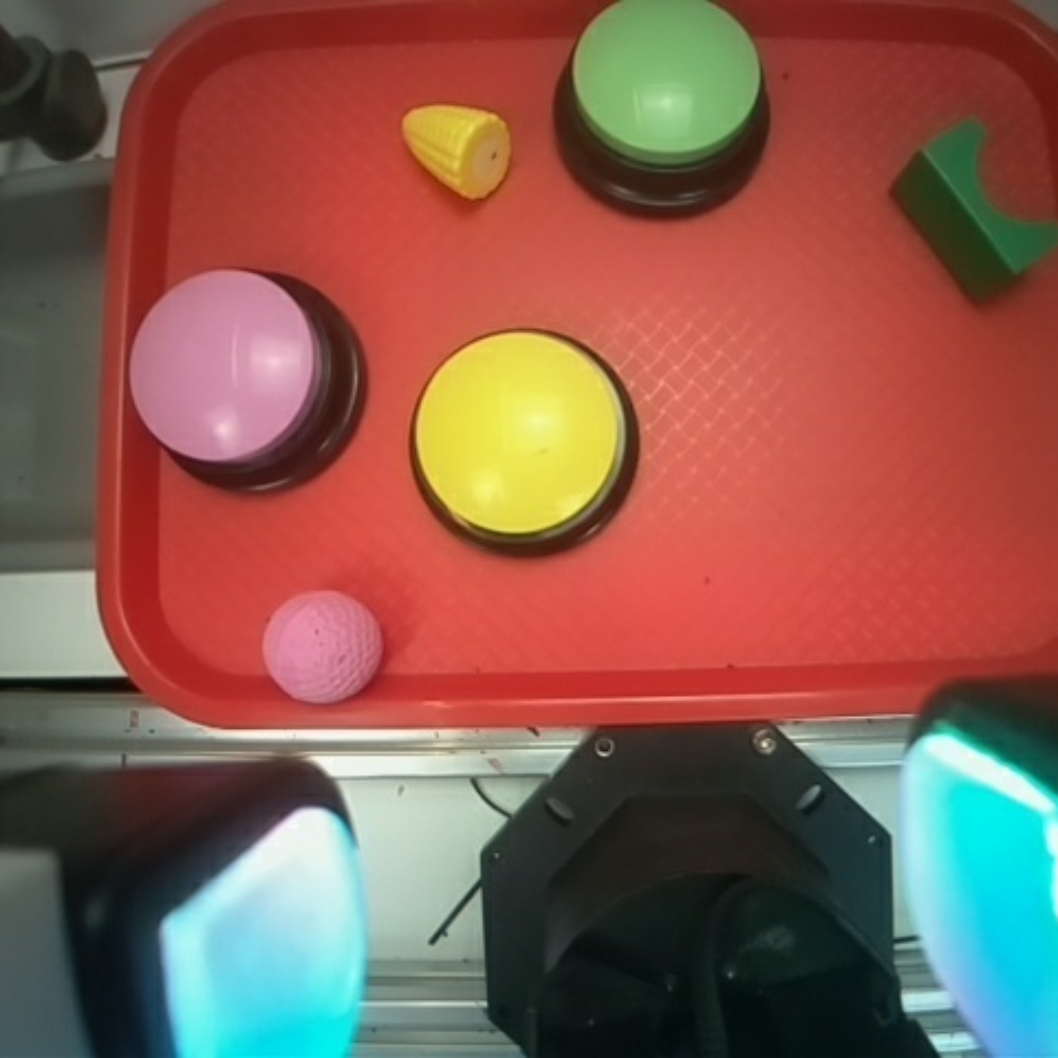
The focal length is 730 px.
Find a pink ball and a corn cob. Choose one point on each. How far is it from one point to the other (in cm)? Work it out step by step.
Pink ball: at (322, 646), depth ≈ 24.9 cm
Corn cob: at (459, 150), depth ≈ 26.8 cm
Gap in the image plane ≈ 18.8 cm
Depth gap = 26.8 − 24.9 = 1.9 cm
Total distance = √(gap in the image plane² + depth gap²) = √(18.8² + 1.9²) = 18.9 cm
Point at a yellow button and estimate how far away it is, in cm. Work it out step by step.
Location: (521, 435)
Edges: (523, 331), (523, 554)
Size in pixels = 554 − 331 = 223 px
Real size ≈ 8.1 cm
Depth = focal length × real size / size in pixels = 730 × 8.1 / 223 = 26.5 cm
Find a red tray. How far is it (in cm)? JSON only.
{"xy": [847, 598], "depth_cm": 29.4}
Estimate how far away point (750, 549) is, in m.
0.294
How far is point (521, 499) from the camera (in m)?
0.256
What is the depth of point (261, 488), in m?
0.277
